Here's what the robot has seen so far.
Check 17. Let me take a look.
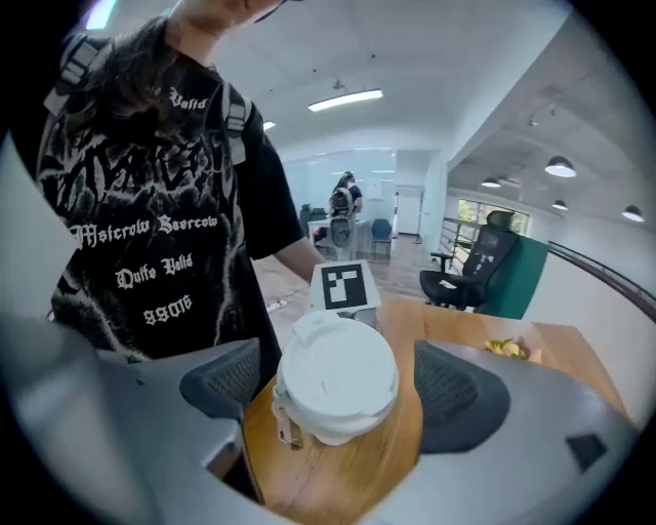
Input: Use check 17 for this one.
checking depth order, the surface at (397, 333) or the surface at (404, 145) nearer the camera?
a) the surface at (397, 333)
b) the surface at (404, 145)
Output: a)
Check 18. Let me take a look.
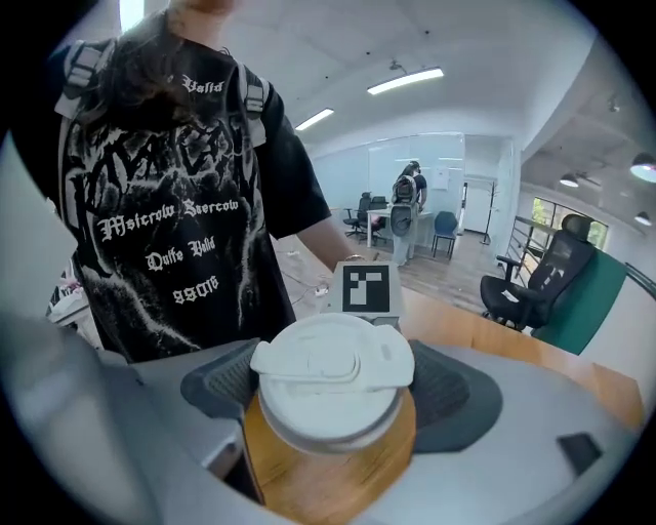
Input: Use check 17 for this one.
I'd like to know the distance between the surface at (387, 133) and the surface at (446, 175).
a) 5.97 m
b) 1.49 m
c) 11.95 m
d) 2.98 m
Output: b)
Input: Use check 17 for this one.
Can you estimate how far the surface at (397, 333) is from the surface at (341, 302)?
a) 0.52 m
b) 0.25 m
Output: b)
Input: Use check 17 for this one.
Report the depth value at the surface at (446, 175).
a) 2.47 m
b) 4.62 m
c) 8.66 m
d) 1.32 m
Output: a)
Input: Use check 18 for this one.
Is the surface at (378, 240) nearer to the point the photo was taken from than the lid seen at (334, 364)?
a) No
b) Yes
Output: a)
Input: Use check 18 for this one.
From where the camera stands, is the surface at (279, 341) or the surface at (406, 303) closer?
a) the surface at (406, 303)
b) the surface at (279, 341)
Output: b)
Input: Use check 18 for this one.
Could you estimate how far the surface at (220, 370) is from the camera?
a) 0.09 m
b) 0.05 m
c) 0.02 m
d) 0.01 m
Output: b)
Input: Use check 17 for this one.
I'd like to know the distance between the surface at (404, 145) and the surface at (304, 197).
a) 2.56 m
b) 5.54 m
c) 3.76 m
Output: a)
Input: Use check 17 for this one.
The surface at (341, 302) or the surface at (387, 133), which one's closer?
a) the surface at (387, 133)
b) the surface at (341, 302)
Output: b)
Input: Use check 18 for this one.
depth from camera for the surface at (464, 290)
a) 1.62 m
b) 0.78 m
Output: a)
